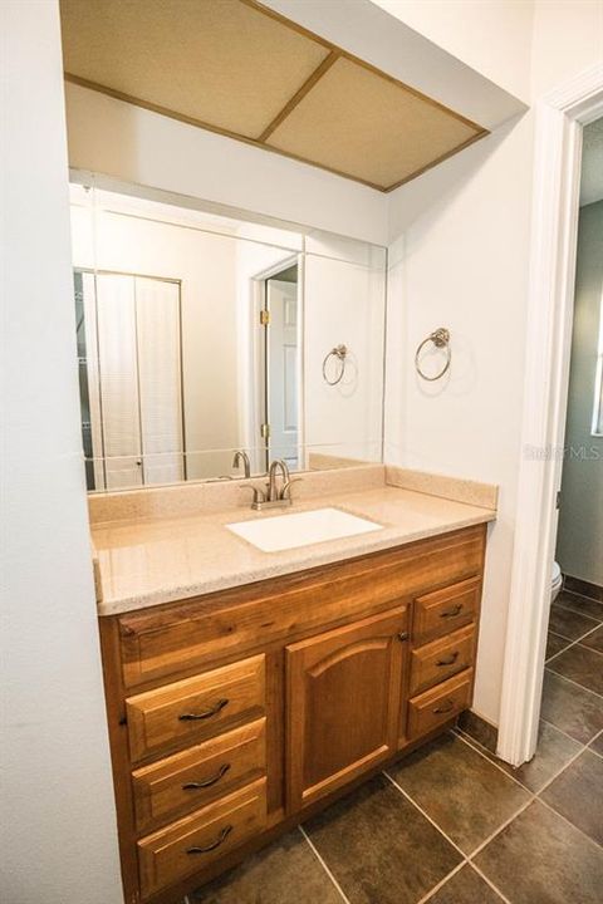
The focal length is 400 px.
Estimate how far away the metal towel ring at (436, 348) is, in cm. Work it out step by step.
Edge pixels: (435, 329), (435, 382)
Actual size: about 21.0 cm
Size in pixels = 382 - 329 = 53 px
Depth = focal length * actual size / size in pixels = 400 * 21.0 / 53 = 158.5 cm
